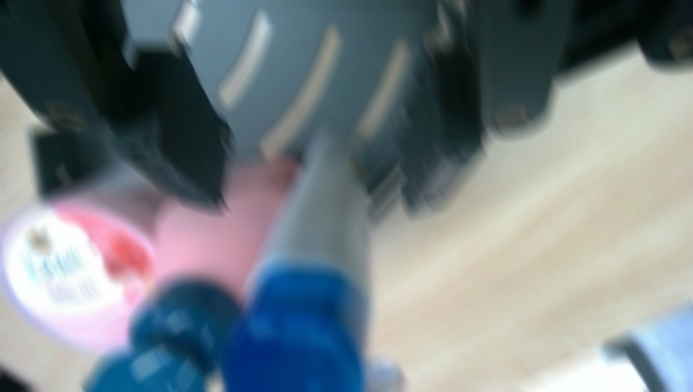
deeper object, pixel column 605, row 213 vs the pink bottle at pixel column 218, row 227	pixel column 605, row 213
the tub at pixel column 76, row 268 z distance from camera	0.183 meters
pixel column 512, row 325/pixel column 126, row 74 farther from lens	pixel column 512, row 325
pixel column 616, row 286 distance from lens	0.263 meters
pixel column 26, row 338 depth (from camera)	0.301 meters
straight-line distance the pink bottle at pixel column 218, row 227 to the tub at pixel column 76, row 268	0.096 meters
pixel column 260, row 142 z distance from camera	0.226 meters
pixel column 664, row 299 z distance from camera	0.266 meters
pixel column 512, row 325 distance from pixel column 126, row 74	0.301 meters
